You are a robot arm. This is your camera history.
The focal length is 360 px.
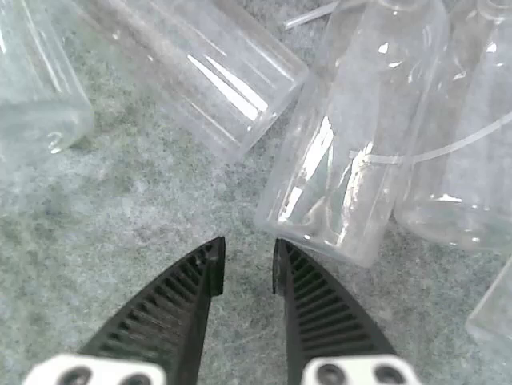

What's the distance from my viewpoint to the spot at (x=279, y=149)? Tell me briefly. Roughly 144 millimetres.
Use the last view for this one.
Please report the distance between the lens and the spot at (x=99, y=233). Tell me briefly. Depth: 134 millimetres.
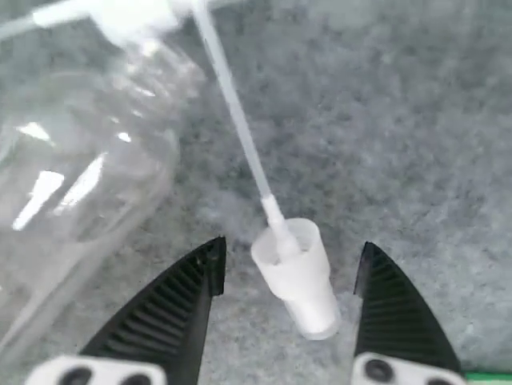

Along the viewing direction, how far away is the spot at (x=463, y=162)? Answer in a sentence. The camera is 131 millimetres from the spot at (x=463, y=162).
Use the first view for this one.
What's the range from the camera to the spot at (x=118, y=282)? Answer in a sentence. That's 133 millimetres.
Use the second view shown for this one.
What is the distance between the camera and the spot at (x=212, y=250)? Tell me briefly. Estimated at 122 millimetres.
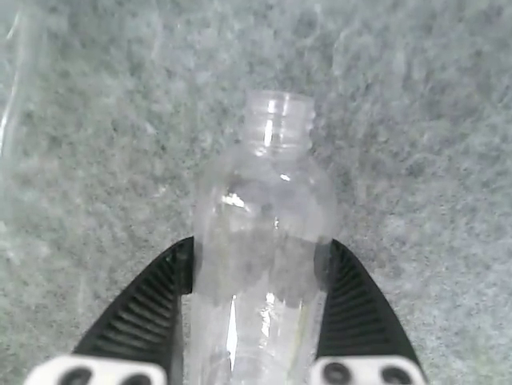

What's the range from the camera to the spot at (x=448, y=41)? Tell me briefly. 107 millimetres.
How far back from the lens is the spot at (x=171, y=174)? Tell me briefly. Looks like 127 millimetres.
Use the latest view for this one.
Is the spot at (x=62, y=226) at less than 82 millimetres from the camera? no
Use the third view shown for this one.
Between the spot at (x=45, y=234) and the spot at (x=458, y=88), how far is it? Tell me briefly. Looks like 154 millimetres.
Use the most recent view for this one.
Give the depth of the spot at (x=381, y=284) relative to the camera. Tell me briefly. 145 millimetres or so.
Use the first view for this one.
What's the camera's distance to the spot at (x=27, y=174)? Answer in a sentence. I'd estimate 133 millimetres.
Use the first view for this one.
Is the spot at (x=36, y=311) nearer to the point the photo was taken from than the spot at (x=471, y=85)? yes
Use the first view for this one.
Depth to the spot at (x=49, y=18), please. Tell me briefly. About 138 millimetres from the camera.
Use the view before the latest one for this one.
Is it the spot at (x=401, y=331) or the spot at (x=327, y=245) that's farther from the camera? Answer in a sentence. It's the spot at (x=327, y=245).
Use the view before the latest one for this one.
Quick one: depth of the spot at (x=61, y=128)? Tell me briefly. Maybe 118 millimetres.
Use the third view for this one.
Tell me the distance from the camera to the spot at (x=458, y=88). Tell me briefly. Estimated at 112 millimetres.
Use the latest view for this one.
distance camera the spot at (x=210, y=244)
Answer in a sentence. The camera is 129 millimetres from the spot at (x=210, y=244).
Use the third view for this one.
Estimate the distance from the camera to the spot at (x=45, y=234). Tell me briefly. 139 millimetres, roughly.
